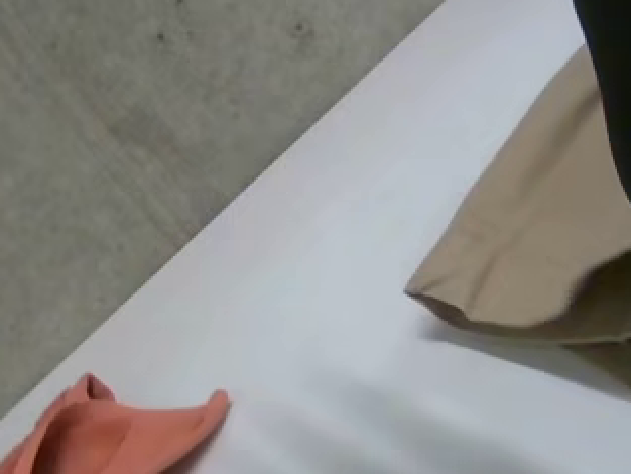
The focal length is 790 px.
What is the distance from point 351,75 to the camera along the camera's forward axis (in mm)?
761

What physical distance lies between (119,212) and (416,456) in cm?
43.3

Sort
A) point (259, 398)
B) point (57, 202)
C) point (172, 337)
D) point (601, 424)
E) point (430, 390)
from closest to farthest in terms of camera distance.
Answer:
1. point (601, 424)
2. point (430, 390)
3. point (259, 398)
4. point (172, 337)
5. point (57, 202)

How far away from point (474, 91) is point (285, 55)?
24.2 cm

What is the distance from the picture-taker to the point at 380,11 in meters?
0.77

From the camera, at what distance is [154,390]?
0.48m

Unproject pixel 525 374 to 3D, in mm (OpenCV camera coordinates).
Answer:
(74, 48, 299)

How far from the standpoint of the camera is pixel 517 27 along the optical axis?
1.928 ft

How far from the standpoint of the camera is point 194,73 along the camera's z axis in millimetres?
688

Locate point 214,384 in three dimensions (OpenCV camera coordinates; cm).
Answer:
(-5.6, 8.0, 43.6)

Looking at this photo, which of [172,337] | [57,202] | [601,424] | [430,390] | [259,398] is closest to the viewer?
[601,424]

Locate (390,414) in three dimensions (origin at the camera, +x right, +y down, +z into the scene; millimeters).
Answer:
(28, 70, 326)

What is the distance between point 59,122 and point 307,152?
0.21 m

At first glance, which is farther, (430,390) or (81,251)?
(81,251)

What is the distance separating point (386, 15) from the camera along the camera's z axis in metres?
0.78

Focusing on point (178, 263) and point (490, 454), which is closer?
point (490, 454)

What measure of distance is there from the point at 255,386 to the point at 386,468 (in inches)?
4.68

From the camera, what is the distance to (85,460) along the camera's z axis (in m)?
0.42

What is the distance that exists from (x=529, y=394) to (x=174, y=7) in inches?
19.78

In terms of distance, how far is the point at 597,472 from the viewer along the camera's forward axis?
0.25m

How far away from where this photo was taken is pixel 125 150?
66.6 centimetres

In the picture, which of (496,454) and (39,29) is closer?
(496,454)

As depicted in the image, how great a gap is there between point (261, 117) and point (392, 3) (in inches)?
7.22
